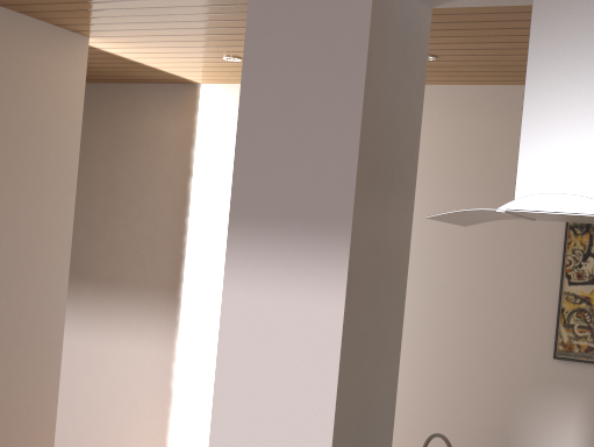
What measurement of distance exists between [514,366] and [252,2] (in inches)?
125

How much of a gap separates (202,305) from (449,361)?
1710 mm

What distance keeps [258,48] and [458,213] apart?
29.8 inches

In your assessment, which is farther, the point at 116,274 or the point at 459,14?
the point at 116,274

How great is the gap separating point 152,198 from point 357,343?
13.7ft

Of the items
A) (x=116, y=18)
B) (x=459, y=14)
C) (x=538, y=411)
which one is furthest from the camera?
(x=538, y=411)

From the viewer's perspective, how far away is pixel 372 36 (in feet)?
9.29

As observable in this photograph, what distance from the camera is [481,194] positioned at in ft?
18.7

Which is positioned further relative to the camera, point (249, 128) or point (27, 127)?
point (27, 127)

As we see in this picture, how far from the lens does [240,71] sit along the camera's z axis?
614 cm

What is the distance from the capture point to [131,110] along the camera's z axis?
22.9 feet

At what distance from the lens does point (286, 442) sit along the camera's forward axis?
2.84 m

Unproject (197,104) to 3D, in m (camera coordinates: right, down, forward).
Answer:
(-0.63, -0.76, 6.73)

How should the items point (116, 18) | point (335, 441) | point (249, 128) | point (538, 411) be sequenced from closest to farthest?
point (335, 441) < point (249, 128) < point (116, 18) < point (538, 411)

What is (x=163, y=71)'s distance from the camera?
6424 millimetres

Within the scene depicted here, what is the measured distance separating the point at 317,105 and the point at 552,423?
10.4ft

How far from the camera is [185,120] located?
6767 mm

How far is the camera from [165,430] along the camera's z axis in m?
6.66

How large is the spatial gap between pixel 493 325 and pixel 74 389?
302cm

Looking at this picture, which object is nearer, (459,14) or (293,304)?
(293,304)

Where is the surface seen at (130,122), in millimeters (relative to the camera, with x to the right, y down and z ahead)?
(-1095, -661, 6989)

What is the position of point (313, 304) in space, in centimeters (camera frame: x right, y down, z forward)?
(5, 22, 284)

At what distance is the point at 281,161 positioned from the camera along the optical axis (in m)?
2.92
